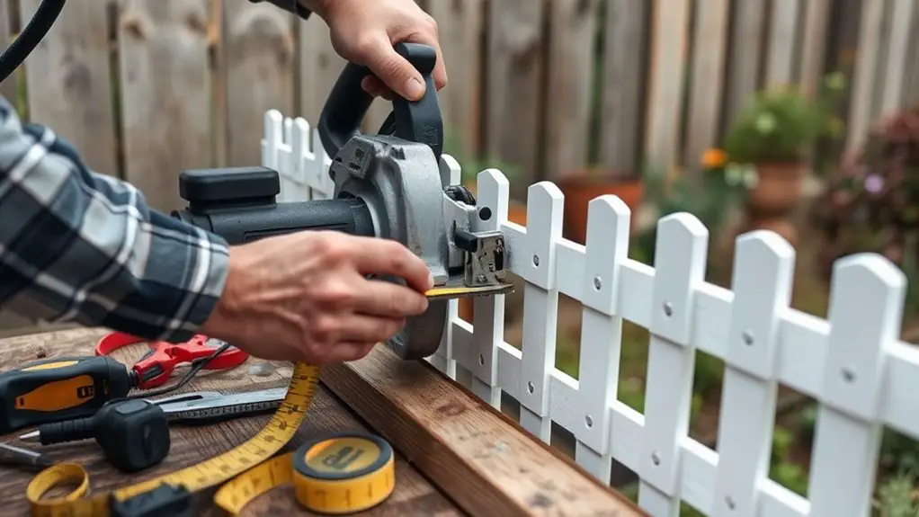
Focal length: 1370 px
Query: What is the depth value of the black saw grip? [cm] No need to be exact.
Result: 128 cm.
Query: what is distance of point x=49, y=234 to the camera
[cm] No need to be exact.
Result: 102 cm.
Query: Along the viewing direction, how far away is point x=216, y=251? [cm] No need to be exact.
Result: 107 cm.
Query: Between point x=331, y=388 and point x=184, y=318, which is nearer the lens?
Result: Point x=184, y=318.
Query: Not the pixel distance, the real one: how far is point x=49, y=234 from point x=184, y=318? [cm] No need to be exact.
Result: 12 cm.
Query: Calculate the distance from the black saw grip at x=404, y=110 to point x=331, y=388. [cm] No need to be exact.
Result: 28 cm.
